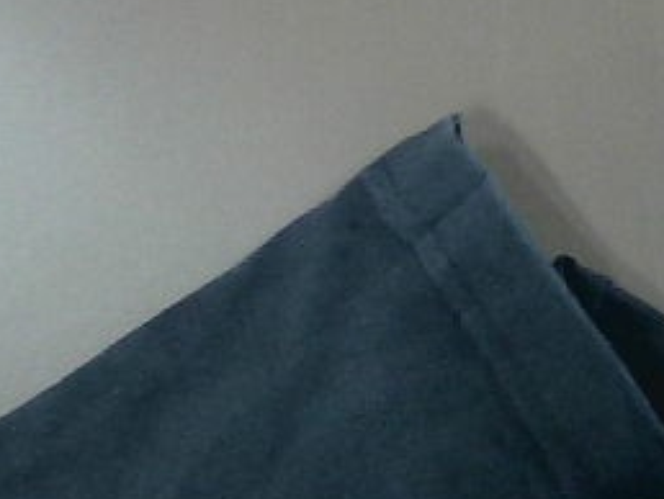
Is the spot at (292,155) nearer to the point the photo was taken from than the spot at (387,441)?
a: No b: Yes
a

From where this photo was taken, how far away is the spot at (268,183)?
a: 264 mm b: 141 mm
a

If I'm looking through this camera, how far away is the spot at (629,186)?
a: 251 mm b: 470 mm
a

Please estimate how far the spot at (629,186) lies from the spot at (88,132).
a: 445 mm b: 189 mm c: 290 mm d: 123 mm
d

Tell me the distance from the viewpoint to the spot at (88,132).
a: 277 mm b: 185 mm
a

